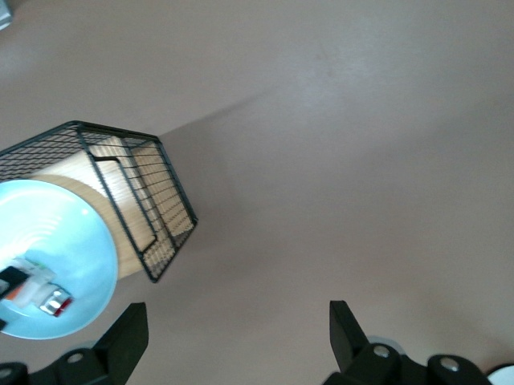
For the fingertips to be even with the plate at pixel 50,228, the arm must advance 19 centimeters.
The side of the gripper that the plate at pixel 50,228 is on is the left.
